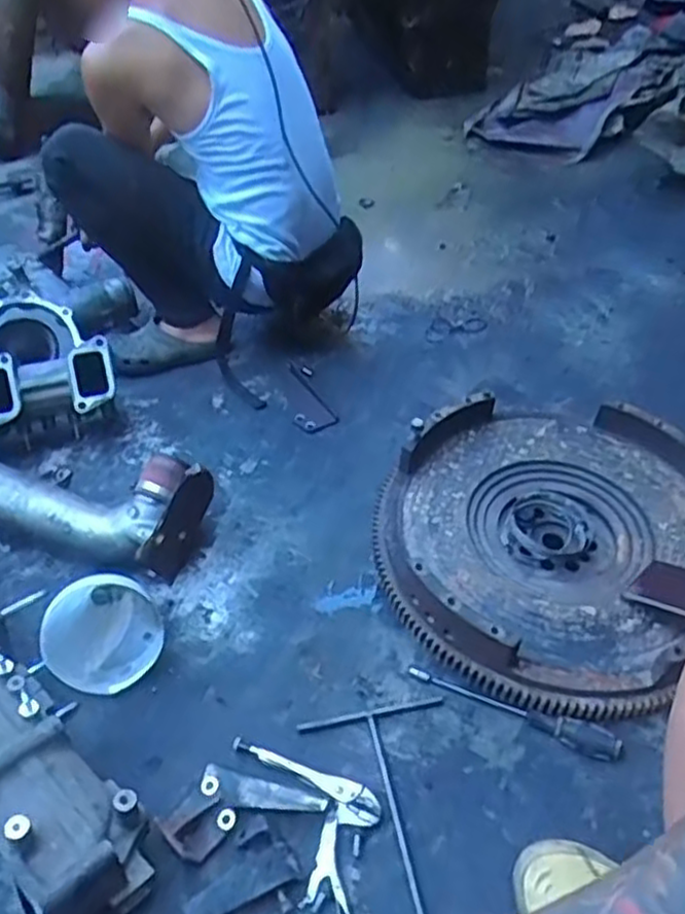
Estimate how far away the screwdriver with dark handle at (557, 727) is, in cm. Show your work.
Opposite edges: (406, 672), (623, 744)
True span ≈ 27.5 cm
Span in the image = √((623 - 406)² + (744 - 672)²) = 229 px
Focal length ≈ 740 px
Depth = focal length · true span / span in the image = 740 · 27.5 / 229 = 88.9 cm
